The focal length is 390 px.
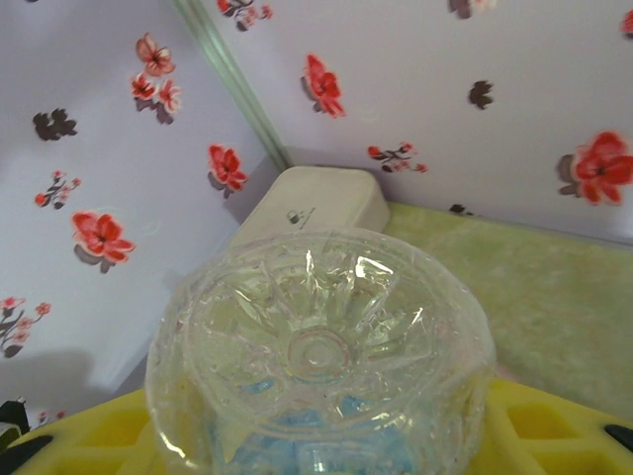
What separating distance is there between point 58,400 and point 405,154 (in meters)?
0.739

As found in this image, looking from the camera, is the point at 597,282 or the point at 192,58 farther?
the point at 192,58

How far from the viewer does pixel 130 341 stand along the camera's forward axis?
0.739m

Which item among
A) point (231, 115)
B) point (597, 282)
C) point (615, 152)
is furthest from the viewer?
point (231, 115)

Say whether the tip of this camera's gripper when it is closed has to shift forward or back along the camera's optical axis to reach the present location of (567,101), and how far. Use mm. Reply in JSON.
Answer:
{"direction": "forward", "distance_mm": 344}

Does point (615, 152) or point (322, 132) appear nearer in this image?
point (615, 152)

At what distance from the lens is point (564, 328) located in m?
0.483

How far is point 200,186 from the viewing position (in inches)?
30.50

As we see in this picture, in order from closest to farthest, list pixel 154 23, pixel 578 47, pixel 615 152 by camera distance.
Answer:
pixel 578 47
pixel 615 152
pixel 154 23

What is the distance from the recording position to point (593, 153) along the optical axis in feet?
1.523

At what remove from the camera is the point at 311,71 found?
2.104 feet

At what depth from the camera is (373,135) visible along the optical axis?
0.667m

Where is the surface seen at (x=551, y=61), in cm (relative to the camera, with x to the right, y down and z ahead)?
(25.4, -19.3, 41.6)

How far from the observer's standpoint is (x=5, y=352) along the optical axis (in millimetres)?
595

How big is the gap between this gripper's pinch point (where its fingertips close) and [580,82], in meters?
0.475

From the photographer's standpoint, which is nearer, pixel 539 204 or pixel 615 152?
pixel 615 152

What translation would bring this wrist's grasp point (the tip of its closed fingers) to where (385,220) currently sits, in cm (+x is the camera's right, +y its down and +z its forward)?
(11.9, -6.9, 61.3)

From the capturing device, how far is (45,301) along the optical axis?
621 mm

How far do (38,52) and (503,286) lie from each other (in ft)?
2.441

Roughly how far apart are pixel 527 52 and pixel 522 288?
11.96 inches

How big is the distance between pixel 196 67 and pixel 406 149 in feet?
1.365

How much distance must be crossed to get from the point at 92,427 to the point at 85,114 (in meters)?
0.667

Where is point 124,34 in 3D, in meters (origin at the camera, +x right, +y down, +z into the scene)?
(-0.314, -0.328, 0.613)

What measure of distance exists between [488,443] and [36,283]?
72.2cm

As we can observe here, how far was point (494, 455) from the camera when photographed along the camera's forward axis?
64 mm

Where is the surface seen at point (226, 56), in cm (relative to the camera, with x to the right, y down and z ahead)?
(-17.6, -34.2, 72.3)

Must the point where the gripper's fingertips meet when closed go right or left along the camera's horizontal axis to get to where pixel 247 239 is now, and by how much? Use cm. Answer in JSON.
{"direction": "left", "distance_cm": 13.2}
